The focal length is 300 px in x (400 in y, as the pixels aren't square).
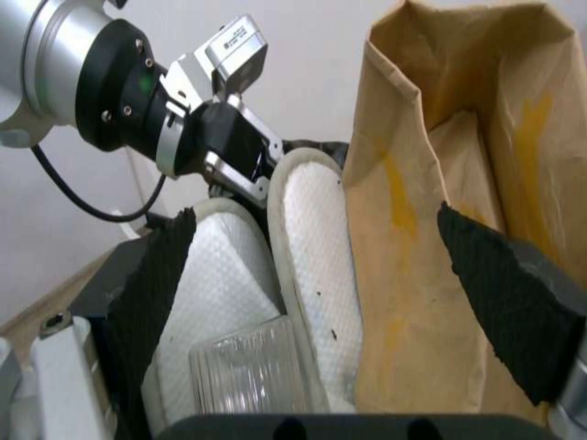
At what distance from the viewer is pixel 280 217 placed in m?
0.19

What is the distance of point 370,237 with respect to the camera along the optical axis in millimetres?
209

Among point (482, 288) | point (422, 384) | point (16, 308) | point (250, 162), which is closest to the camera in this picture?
point (482, 288)

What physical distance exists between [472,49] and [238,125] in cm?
14.7

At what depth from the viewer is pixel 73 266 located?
98.9cm

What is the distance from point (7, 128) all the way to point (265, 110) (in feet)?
1.71

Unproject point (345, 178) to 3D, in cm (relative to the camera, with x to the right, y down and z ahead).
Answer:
(3.8, -2.4, 22.3)

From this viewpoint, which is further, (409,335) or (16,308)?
(16,308)

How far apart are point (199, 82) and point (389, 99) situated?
13.0 cm

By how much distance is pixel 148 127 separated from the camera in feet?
0.69

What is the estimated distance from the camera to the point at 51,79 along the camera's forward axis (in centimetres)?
19.4

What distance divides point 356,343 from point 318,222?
66 mm

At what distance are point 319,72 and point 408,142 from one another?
18.20 inches

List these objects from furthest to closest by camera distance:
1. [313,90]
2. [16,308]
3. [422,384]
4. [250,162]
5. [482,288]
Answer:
1. [16,308]
2. [313,90]
3. [250,162]
4. [422,384]
5. [482,288]

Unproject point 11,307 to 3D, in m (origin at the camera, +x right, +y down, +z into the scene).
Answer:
(-0.821, 0.188, 0.862)

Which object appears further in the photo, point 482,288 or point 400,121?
point 400,121

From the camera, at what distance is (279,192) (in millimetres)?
190

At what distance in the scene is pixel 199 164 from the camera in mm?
219

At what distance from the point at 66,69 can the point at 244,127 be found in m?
0.12

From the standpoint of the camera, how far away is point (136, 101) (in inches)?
8.01

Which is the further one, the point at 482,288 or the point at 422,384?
the point at 422,384

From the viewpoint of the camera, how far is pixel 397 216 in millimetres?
190

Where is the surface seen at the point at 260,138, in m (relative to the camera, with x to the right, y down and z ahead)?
(-0.024, -0.044, 0.211)
